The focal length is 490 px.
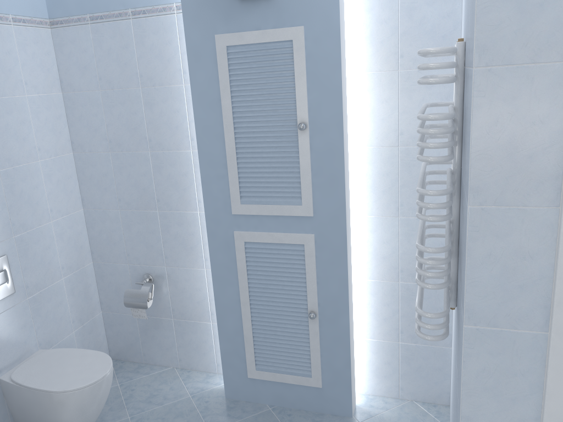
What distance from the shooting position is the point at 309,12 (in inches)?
77.9

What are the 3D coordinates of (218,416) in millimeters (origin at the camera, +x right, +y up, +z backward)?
(-326, -1067, -2527)

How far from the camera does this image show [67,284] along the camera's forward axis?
2.76m

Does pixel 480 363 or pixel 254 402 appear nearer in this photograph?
pixel 480 363

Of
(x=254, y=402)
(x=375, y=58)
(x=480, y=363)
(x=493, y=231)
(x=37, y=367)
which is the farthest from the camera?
(x=254, y=402)

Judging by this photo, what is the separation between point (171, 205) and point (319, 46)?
1.20m

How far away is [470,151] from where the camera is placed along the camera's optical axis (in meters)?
1.18

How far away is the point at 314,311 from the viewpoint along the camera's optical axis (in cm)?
234

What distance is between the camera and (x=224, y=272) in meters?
2.45

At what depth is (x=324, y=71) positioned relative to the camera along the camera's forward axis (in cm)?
203

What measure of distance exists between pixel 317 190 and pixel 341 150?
0.21 meters

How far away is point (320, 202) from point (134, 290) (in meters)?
1.25

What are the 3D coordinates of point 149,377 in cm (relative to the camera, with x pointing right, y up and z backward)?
(-79, -99, -290)

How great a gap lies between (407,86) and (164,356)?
2.10 metres

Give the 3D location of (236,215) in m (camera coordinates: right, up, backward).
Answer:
(-0.22, -0.02, -2.34)

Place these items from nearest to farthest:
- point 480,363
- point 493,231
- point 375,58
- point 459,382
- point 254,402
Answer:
point 493,231 → point 480,363 → point 459,382 → point 375,58 → point 254,402

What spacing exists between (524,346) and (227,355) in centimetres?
165

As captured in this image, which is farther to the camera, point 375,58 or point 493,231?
point 375,58

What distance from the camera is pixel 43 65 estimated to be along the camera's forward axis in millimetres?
2557

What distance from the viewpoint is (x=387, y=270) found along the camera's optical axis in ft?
7.84

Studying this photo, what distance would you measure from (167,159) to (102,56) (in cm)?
63

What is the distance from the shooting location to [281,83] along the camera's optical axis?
2095 mm
